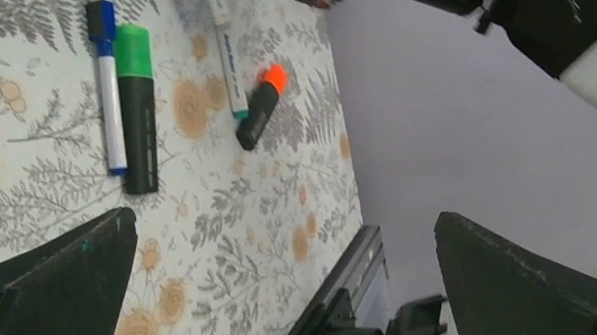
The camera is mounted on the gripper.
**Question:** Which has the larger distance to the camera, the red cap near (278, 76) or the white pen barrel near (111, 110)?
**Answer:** the red cap

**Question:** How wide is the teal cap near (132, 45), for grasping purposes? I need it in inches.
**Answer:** 0.9in

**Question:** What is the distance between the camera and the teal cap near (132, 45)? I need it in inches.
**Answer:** 12.4in

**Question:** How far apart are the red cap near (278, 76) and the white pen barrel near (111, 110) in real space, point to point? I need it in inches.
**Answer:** 9.0in

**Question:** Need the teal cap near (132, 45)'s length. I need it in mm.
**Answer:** 32mm

